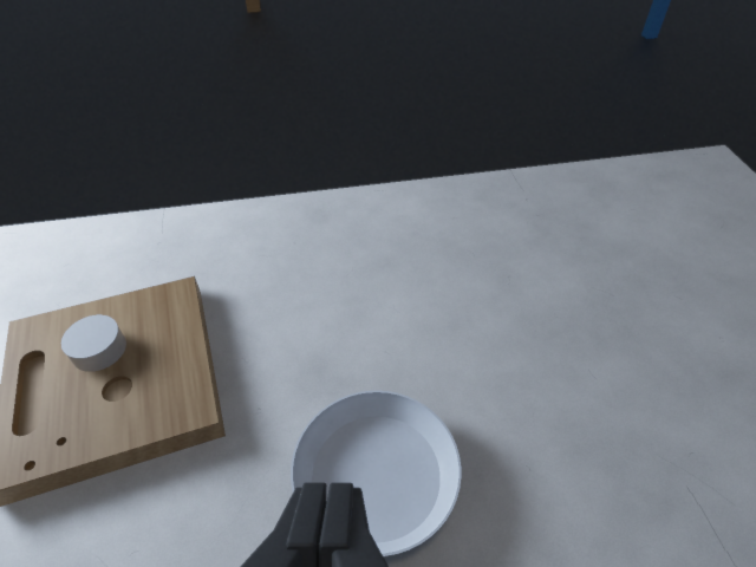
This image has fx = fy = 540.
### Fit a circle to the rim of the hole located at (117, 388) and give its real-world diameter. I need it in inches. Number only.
0.6

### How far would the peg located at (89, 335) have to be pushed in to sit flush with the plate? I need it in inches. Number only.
0.5

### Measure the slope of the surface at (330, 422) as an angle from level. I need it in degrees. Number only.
51

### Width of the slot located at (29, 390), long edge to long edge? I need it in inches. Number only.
0.5

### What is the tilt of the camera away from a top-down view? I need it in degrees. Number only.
42

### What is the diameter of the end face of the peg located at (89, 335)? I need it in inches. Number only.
1.2

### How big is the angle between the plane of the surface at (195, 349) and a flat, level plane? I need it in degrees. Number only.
0

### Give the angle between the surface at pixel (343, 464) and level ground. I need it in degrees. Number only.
0

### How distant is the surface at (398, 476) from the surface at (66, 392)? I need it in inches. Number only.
7.3

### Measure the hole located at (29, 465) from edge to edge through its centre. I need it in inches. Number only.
0.2

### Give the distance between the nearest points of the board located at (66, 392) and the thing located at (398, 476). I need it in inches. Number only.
1.7

